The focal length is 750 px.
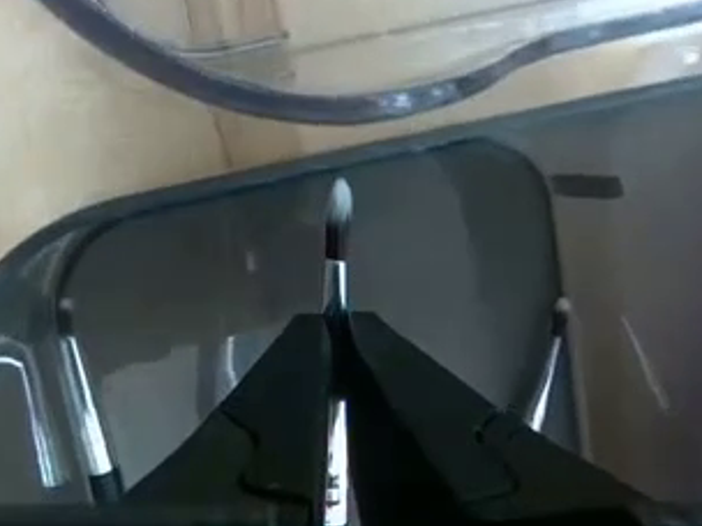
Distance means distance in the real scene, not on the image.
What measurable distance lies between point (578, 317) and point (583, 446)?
3.7 centimetres

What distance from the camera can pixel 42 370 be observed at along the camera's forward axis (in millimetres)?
157

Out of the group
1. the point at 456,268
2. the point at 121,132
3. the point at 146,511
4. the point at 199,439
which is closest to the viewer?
the point at 146,511

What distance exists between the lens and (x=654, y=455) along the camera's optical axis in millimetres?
201

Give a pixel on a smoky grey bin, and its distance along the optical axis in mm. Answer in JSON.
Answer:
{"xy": [239, 326], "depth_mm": 170}

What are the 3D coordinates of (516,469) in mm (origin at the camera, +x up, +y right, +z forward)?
(-17, 14, 66)

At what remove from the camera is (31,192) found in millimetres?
149

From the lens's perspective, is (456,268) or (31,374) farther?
(456,268)

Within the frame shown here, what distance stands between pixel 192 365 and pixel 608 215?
10.1 centimetres

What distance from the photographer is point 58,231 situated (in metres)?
0.152

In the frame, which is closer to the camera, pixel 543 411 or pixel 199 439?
pixel 199 439

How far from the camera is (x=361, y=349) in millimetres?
93

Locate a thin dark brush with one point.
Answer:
(338,250)

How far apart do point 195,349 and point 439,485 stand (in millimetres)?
111

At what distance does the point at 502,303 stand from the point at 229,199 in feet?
0.242

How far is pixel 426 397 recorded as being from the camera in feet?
0.261

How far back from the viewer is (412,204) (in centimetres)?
17.9

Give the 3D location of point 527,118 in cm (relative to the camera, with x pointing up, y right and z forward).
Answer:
(3.4, 4.1, 18.2)

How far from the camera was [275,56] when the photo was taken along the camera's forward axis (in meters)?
0.162
